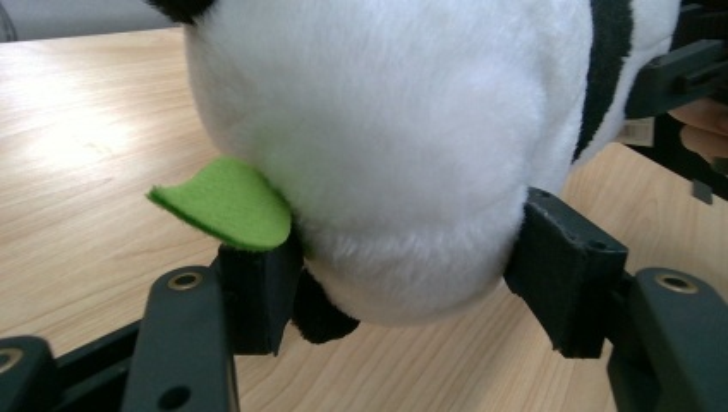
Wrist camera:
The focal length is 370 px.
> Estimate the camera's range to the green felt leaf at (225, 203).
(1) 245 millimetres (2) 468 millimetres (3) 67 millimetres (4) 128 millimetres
(3) 67 millimetres
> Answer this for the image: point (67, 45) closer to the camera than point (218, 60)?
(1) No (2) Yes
(1) No
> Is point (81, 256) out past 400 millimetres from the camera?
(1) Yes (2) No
(2) No
